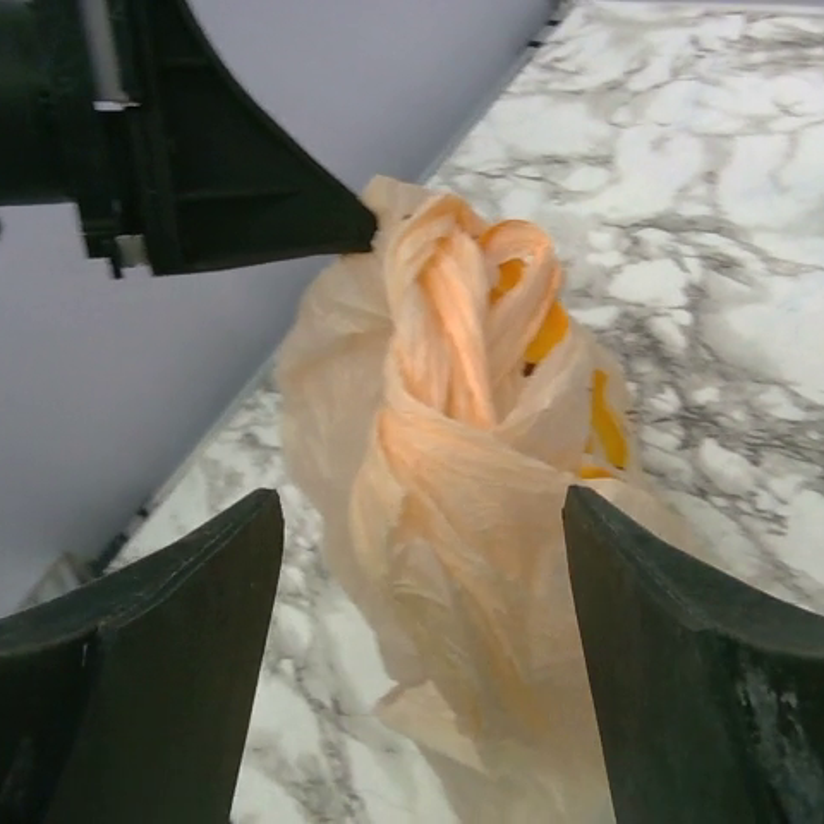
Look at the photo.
**How far is the bag at x=545, y=335 from my fingertips? Answer in mm. Leave out the unit.**
94

